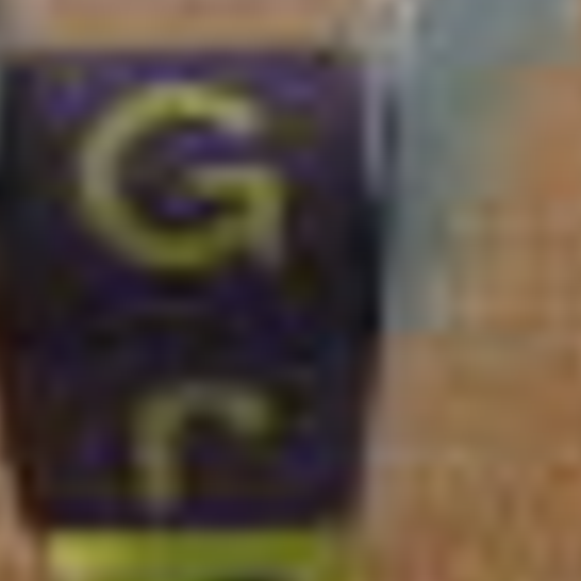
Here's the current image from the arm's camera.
> Give me the range from the camera to pixel 224,290. Answer in a sentence.
The distance from the camera to pixel 224,290 is 0.194 m.
> Can you tell how far pixel 224,190 is from the camera? Answer in a sentence.
Pixel 224,190 lies at roughly 0.199 m from the camera.
> Give me the depth of pixel 24,572. Answer in a sentence.
Pixel 24,572 lies at roughly 0.260 m from the camera.
> At what distance from the camera does pixel 290,556 appear? Answer in a sentence.
The distance from the camera to pixel 290,556 is 0.227 m.
> What is the depth value of pixel 572,207? Answer in a sentence.
From the viewpoint of this photo, pixel 572,207 is 0.313 m away.
